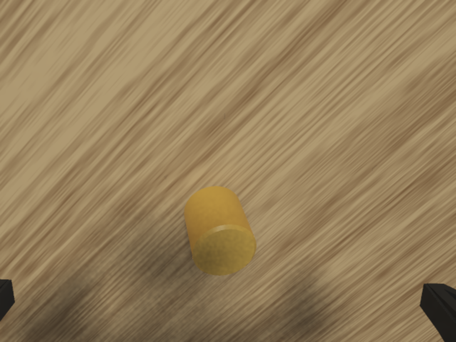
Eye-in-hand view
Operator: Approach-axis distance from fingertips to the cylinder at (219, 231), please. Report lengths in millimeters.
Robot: Counting only the direction the gripper points, the cylinder at (219, 231) is ahead of the jaw tips by 67 millimeters.
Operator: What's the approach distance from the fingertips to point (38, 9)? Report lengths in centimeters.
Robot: In the gripper's forward direction, the gap from the tips to point (38, 9) measures 7.1 centimeters.
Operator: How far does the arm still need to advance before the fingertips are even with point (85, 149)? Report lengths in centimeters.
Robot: Only counting the approach direction, point (85, 149) is forward of the fingertip plane by 8.4 centimeters.
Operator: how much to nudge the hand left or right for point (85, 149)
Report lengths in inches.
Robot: The left/right displacement of point (85, 149) relative to the tool tip is 2.3 inches to the left.
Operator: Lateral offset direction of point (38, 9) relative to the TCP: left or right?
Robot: For alignment with point (38, 9), the direction of travel is left.
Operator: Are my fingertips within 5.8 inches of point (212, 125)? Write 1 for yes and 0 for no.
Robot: 1
